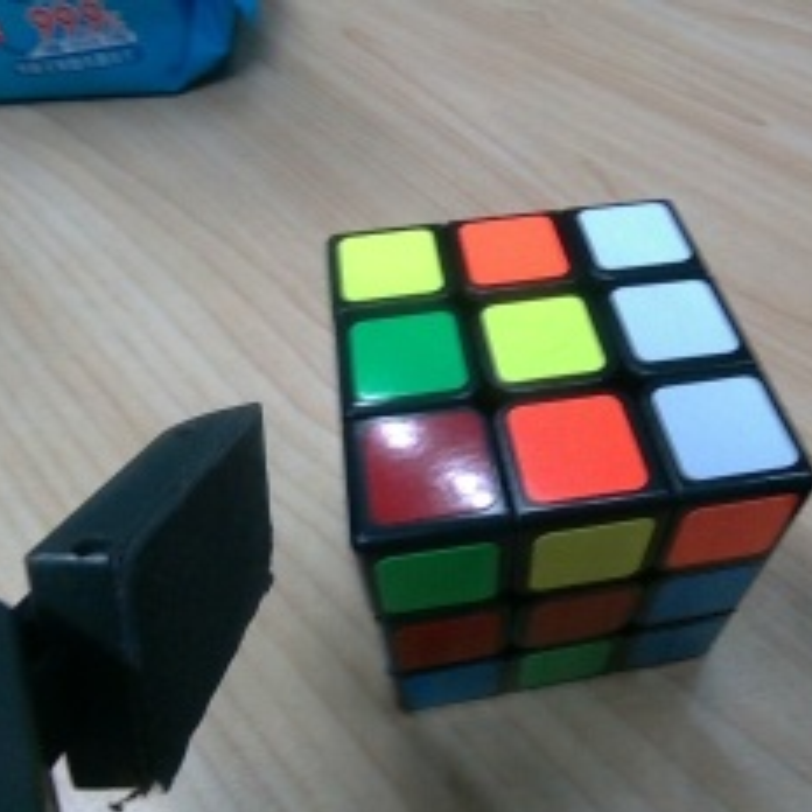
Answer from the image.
longest extent of the cube: 3 in
the cube width, estimated: 2 in
measured depth of the cube: 3 in
